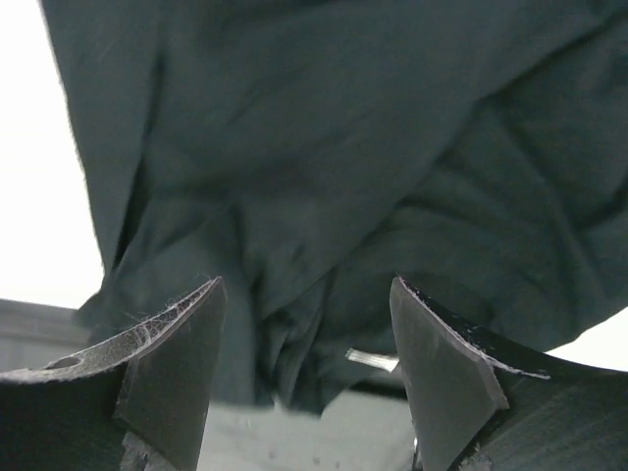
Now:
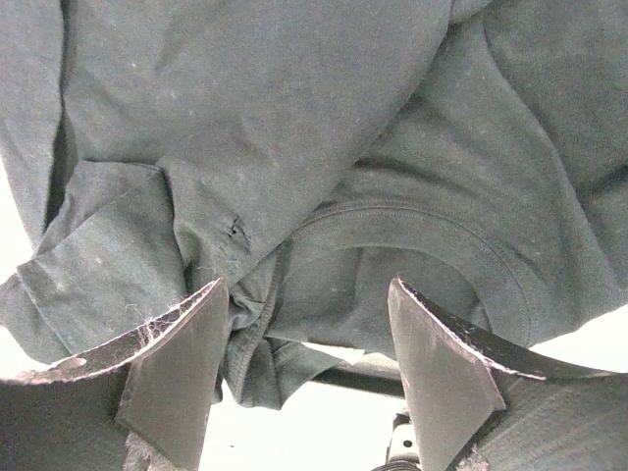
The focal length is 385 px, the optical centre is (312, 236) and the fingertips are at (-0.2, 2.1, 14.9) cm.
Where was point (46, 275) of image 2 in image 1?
[130, 292]
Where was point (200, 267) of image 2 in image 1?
[262, 287]
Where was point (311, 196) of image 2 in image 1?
[363, 228]
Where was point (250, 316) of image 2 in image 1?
[300, 330]
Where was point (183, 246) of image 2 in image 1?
[248, 270]
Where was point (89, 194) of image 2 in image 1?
[166, 224]
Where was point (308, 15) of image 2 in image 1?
[363, 89]
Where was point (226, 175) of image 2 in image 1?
[290, 210]
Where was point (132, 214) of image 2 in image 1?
[211, 241]
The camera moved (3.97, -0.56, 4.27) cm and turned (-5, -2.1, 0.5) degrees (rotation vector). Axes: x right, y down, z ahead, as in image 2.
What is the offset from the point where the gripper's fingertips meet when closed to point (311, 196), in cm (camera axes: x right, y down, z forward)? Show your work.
In image 1: (363, 228)
Lens distortion: small
With the camera's turn undone = (363, 228) rotated by (5, 2.1, -0.5) degrees = (378, 194)
Shift in x = 378 - 311 = 67 px
Pixels from centre = 378 - 312 = 66 px
Depth = (focal length × move right - pixels from centre × move ahead) / shift = (385 × 3.97 - 66 × 4.27) / 67 = (1528.45 - 281.82) / 67 = 1246.63 / 67 = 18.6 cm
Right of the camera = (x - centre x) × depth / focal length = (311 - 312) × 18.6 / 385 = 0.0 cm
Down from the camera = (y - centre y) × depth / focal length = (196 - 236) × 18.6 / 385 = -1.9 cm
Offset = (right, down, depth) - fingertips = (0.0, -1.9, 18.6) - (-0.2, 2.1, 14.9) = (0.2, -4.0, 3.7) cm
Would closing now pinch that exact spot? no
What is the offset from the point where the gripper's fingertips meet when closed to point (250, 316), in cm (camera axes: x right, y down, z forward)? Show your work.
In image 1: (300, 330)
Lens distortion: small
With the camera's turn undone = (300, 330) rotated by (5, 2.1, -0.5) degrees = (315, 295)
Shift in x = 315 - 250 = 65 px
Pixels from centre = 315 - 312 = 3 px
Depth = (focal length × move right - pixels from centre × move ahead) / shift = (385 × 3.97 - 3 × 4.27) / 65 = (1528.45 - 12.81) / 65 = 1515.64 / 65 = 23.3 cm
Right of the camera = (x - centre x) × depth / focal length = (250 - 312) × 23.3 / 385 = -3.8 cm
Down from the camera = (y - centre y) × depth / focal length = (316 - 236) × 23.3 / 385 = 4.8 cm
Offset = (right, down, depth) - fingertips = (-3.8, 4.8, 23.3) - (-0.2, 2.1, 14.9) = (-3.6, 2.7, 8.4) cm
Would closing now pinch that exact spot? no
